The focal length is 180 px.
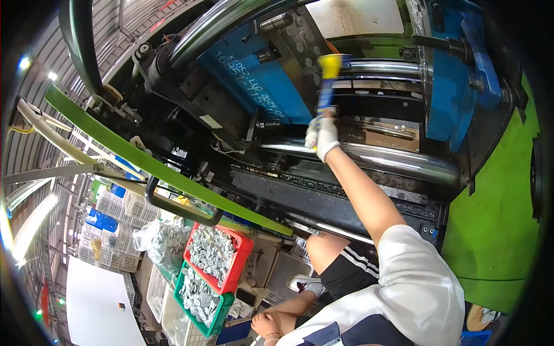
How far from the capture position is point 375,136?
742 mm

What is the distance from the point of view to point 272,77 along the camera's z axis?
388 mm

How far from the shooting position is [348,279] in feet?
1.379

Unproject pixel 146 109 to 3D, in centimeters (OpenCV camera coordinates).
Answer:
(-65.7, -35.1, 69.8)

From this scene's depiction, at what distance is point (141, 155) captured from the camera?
20.3 cm

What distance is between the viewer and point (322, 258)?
493mm

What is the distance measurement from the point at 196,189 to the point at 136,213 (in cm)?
266.5

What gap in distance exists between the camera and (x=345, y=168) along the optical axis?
359 mm

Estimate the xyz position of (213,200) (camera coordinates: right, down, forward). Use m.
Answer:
(-0.116, 0.043, 0.330)

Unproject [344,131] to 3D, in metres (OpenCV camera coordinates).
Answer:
(0.379, -0.250, 0.874)

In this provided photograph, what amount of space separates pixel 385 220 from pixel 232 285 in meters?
0.585

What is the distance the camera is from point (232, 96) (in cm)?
48.2

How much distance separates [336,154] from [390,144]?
20.89 inches

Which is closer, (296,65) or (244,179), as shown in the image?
(296,65)

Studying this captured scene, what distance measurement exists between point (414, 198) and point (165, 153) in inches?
71.36

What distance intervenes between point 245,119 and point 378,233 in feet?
1.629

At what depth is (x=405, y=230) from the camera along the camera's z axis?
9.81 inches

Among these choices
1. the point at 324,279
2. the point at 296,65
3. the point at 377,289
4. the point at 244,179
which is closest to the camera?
the point at 377,289

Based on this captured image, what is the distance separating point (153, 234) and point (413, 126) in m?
1.376

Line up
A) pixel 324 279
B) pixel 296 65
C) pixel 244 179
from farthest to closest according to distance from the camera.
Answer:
pixel 244 179
pixel 324 279
pixel 296 65

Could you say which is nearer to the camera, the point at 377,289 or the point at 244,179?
the point at 377,289

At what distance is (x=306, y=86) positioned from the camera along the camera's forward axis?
0.430m
